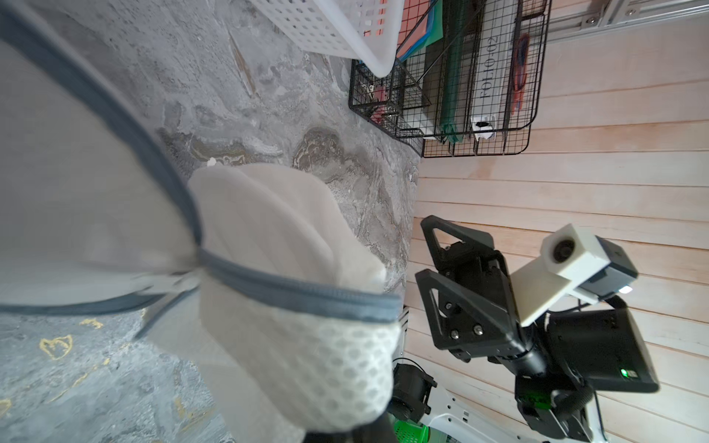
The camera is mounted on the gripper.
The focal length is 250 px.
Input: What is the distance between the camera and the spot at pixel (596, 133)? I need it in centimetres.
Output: 58 cm
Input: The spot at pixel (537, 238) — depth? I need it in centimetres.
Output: 64 cm
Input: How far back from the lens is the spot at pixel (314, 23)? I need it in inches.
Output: 9 in
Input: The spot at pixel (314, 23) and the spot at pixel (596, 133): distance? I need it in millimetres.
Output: 707 mm
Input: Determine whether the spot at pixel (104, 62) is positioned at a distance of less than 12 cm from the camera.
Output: nope
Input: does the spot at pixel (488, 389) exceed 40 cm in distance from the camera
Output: yep
